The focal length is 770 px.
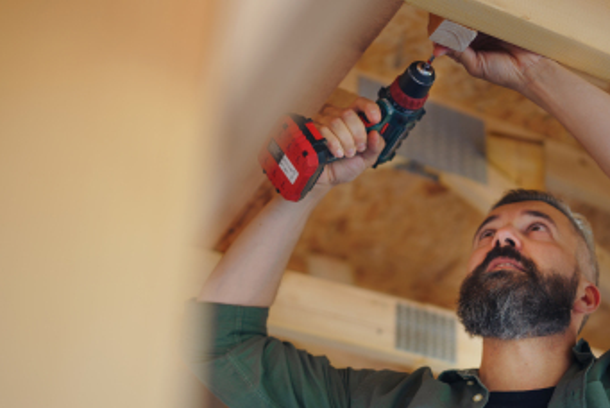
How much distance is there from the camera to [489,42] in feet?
4.07

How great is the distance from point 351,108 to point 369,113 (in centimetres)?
4

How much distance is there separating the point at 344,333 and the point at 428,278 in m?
1.28

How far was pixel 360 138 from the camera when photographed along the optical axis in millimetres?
1301

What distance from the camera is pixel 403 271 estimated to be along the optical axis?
3271mm

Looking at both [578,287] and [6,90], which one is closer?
[6,90]

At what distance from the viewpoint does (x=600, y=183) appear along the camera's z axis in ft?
8.49

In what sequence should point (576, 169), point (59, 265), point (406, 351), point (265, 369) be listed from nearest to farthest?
point (59, 265) → point (265, 369) → point (406, 351) → point (576, 169)

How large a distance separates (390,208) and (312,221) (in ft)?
1.02

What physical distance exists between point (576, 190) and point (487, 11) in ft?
5.45

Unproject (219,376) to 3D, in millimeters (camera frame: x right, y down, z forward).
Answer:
(-152, 307, 1369)

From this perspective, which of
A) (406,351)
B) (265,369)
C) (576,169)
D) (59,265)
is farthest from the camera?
(576,169)

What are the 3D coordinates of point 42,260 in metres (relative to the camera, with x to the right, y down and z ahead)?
(-0.10, 0.02, 0.30)

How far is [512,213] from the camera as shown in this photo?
1.55 metres

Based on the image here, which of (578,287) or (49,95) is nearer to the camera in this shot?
(49,95)

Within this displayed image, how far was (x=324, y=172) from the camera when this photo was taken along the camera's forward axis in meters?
1.40

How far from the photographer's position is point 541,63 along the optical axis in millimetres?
1215

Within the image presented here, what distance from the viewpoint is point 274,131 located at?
4.39 ft

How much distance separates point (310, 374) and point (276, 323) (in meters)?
0.62

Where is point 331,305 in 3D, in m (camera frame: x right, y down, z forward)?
(0.07, 0.28, 2.12)

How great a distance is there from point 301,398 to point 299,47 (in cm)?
76

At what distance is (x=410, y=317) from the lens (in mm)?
2192
